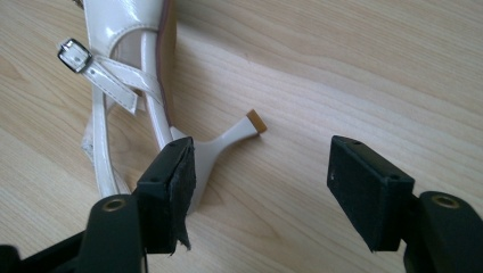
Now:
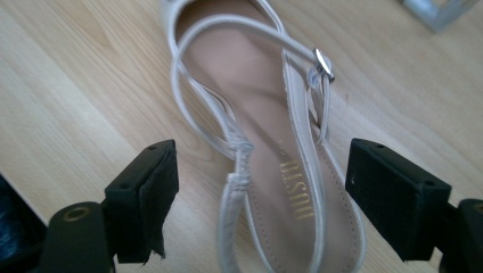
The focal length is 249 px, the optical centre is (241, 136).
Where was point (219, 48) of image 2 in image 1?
hidden
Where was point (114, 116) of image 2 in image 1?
[30, 137]
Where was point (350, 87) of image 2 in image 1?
[247, 45]
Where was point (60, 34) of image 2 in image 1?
out of view
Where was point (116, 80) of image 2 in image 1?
[30, 104]
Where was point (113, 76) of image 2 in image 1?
[26, 102]
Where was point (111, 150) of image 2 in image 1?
[29, 170]
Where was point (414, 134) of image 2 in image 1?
[320, 68]
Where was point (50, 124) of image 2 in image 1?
out of view
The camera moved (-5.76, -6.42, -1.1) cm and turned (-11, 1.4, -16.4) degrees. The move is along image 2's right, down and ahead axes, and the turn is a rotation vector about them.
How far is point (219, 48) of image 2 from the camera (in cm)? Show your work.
Same point in image 1: hidden, so can't triangulate
Estimated depth ≈ 18.3 cm
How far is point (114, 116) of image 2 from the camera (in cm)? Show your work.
Same point in image 1: (30, 137)
Lens distortion: small
Without the rotation = (30, 137) rotated by (11, -1.4, 16.4) degrees = (26, 24)
Disparity in y = 24 - 116 = -92 px
Pixels from centre = 24 - 136 = -112 px
Depth = (focal length · move down - pixels from centre · move ahead) / disparity = (249 · (-6.42) - (-112) · (-1.1)) / (-92) = (-1598.58 - 123.2) / (-92) = -1721.78 / (-92) = 18.7 cm
